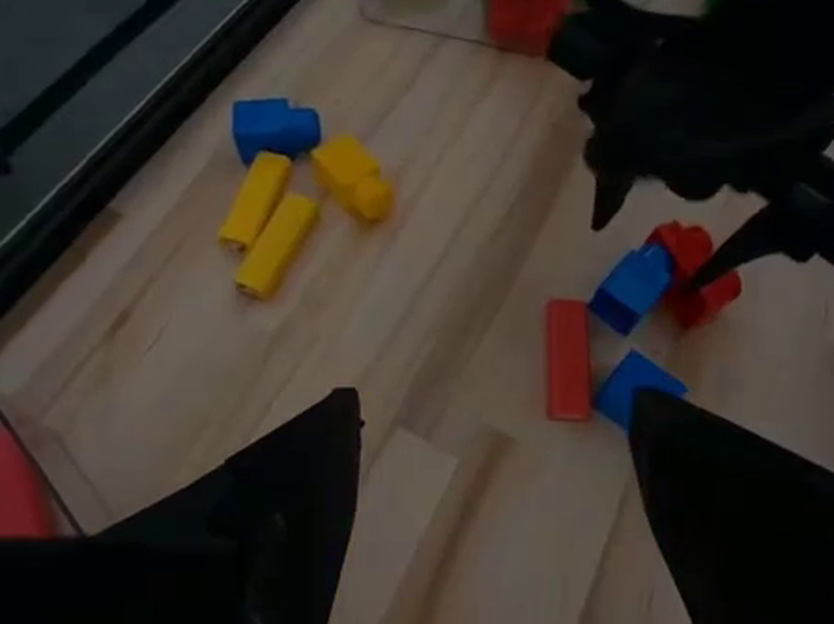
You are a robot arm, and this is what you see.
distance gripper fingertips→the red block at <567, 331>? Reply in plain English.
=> Distance from the claw tips to the red block at <567, 331> is estimated at 0.274 m.
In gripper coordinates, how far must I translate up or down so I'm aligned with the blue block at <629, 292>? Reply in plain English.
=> The gripper's vertical error to the blue block at <629, 292>, expressed in its own frame, is 0.057 m down.
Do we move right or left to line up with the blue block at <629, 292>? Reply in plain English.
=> Relative to the end effector, the blue block at <629, 292> falls on the right.
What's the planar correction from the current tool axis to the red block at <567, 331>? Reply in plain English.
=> The in-plane displacement from the gripper axis to the red block at <567, 331> amounts to 0.062 m right and 0.082 m down.
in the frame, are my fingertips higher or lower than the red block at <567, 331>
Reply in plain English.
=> The fingertips are lower in the frame.
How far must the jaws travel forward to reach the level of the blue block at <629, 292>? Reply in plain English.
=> Moving straight along its axis, the tool tip reaches the level of the blue block at <629, 292> after 0.256 m.
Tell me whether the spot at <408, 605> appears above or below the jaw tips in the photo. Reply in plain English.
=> In the photo, the spot at <408, 605> is below the jaw tips.
